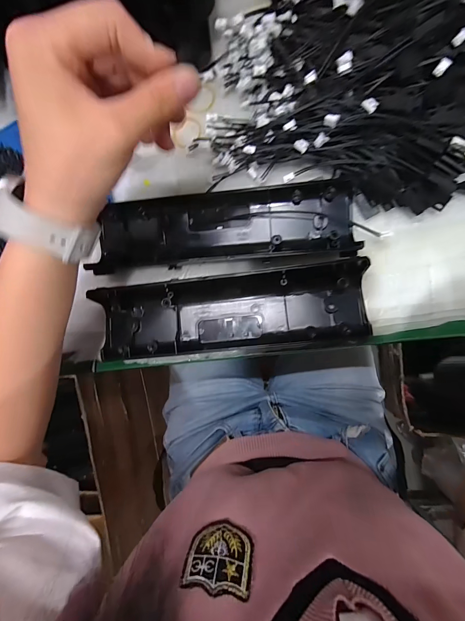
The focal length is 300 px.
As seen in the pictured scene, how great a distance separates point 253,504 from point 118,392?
21.33 inches

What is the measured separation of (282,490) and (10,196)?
29.0cm

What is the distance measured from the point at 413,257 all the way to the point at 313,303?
0.323 feet

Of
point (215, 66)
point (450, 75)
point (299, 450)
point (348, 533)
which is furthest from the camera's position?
point (299, 450)

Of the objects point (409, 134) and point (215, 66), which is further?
point (215, 66)

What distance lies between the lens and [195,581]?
175 mm

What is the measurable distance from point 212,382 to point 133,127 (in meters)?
0.40

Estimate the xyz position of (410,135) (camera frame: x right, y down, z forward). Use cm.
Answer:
(14.5, -14.3, 24.1)

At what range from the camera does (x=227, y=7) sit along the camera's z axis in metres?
0.31

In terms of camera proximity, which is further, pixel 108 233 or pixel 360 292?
pixel 108 233

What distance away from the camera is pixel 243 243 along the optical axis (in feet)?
0.95

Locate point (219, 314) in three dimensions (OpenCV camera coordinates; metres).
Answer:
(-0.013, 0.004, 0.286)

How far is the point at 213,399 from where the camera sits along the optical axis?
1.535 ft

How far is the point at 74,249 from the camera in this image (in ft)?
0.60

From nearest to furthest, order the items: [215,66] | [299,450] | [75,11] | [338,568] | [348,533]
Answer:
[75,11]
[338,568]
[348,533]
[215,66]
[299,450]

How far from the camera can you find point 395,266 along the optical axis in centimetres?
27.0

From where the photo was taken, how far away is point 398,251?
27.0cm

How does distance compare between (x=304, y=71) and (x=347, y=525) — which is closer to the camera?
(x=347, y=525)

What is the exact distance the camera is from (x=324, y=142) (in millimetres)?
251

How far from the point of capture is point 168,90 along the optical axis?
0.526 feet

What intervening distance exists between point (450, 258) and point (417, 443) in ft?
3.07

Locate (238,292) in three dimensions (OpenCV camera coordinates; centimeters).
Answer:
(0.6, -1.8, 29.1)

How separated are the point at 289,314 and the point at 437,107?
0.21 metres
